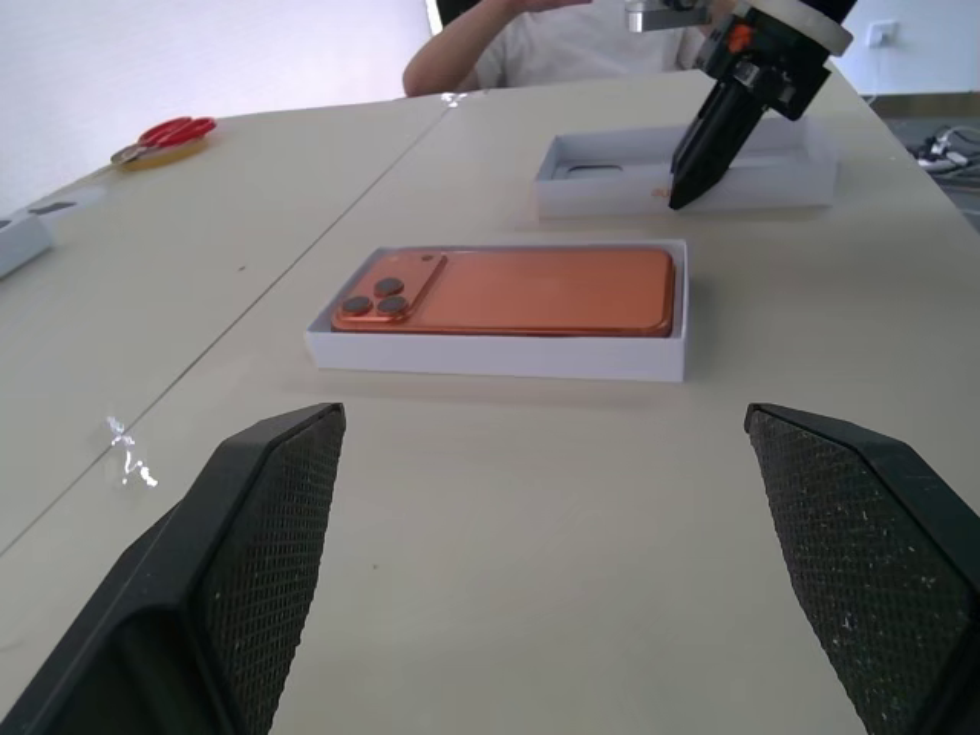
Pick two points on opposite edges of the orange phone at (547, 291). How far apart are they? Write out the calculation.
True size ~ 16.2 cm
Endpoints: (346, 291), (674, 291)
Size in pixels = 674 - 346 = 328 px
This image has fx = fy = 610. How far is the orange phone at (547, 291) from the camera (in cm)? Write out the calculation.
Depth = focal length * true size / size in pixels = 610 * 16.2 / 328 = 30.1 cm
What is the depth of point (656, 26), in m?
0.334
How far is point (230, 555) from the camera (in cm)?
6.3
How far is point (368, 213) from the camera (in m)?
0.463
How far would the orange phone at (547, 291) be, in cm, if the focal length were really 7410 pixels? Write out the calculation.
Depth = focal length * true size / size in pixels = 7410 * 16.2 / 328 = 366.0 cm
